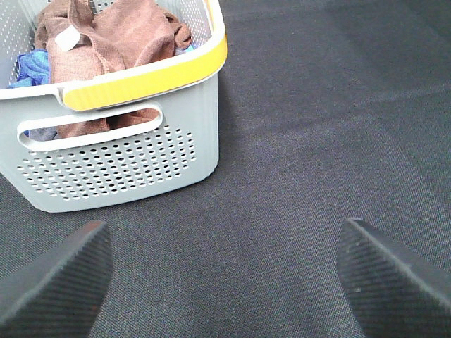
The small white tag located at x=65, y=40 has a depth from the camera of 47 cm.
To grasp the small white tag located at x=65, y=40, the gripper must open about 3 cm.
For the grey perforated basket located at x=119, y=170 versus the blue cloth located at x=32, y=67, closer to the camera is the grey perforated basket.
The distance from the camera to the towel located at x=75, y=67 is 45 cm.
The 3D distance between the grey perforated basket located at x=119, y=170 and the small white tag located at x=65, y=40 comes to 23 cm.
